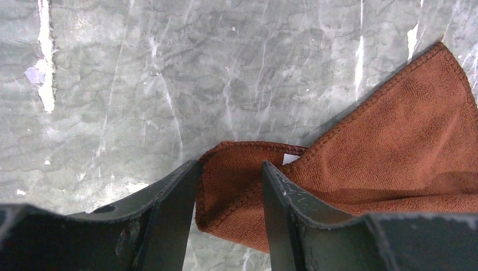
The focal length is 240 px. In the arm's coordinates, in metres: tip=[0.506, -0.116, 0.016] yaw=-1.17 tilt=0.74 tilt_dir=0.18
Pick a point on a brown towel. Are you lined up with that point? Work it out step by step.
Brown towel: pixel (392, 162)
Going straight down, the gripper lands at: (226, 162)
Offset right in the image ≈ 0.122 m
Offset up in the image ≈ -0.004 m
Image right, in the arm's axes = (cos(yaw), sin(yaw)) = (cos(-1.17), sin(-1.17)) = (0.390, -0.921)
Image up, in the arm's axes = (-sin(yaw), cos(yaw)) = (0.921, 0.390)
Move = offset right × image right + offset up × image up = 0.122 × (0.390, -0.921) + (-0.004) × (0.921, 0.390) = (0.044, -0.114) m
Goal = tip + move = (0.506, -0.116) + (0.044, -0.114) = (0.550, -0.230) m
Distance to move = √(0.044² + (-0.114)²) = 0.122 m
Lined up (within 0.02 m)? 0.122 ≥ 0.02, so no
